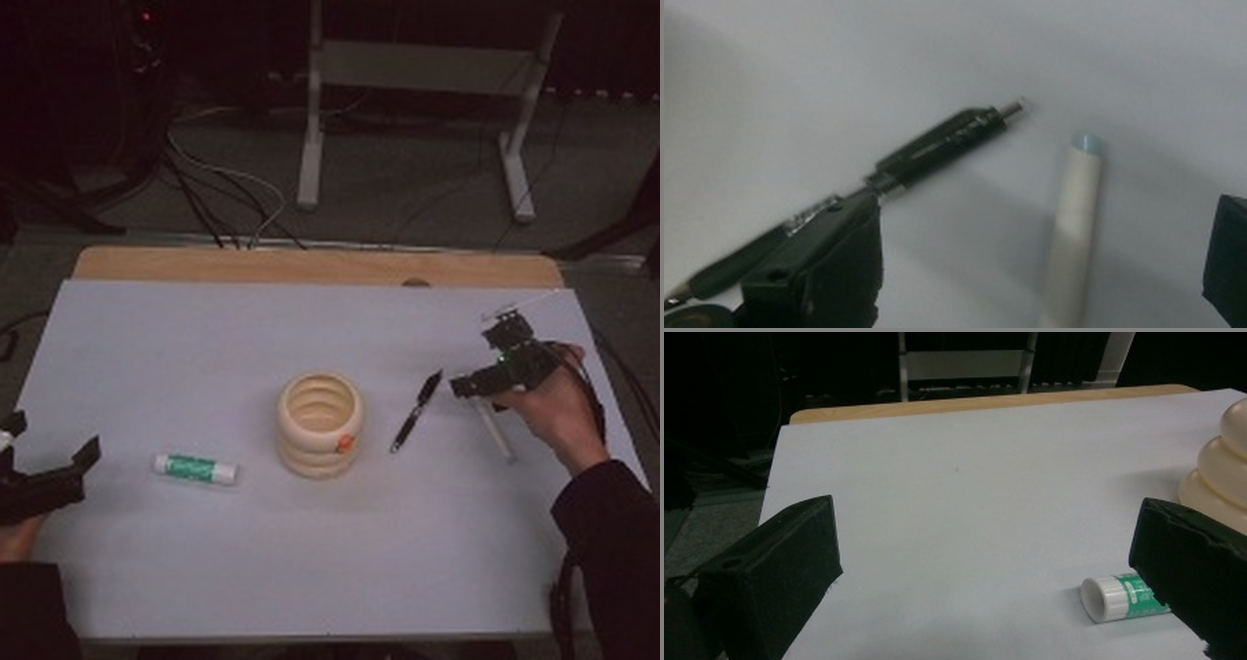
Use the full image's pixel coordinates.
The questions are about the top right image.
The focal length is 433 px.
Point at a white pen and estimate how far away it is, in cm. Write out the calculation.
Pixel: (1065, 277)
Endpoints: (1046, 283), (1087, 290)
Size in the image = √((1087 − 1046)² + (290 − 283)²) = 42 px
Actual size ≈ 1.4 cm
Depth = focal length × actual size ÷ size in the image = 433 × 1.4 ÷ 42 = 14.4 cm
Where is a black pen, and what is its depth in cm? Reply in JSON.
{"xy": [879, 178], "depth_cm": 15.4}
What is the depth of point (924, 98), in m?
0.168
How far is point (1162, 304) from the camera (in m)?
0.146
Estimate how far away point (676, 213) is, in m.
0.165
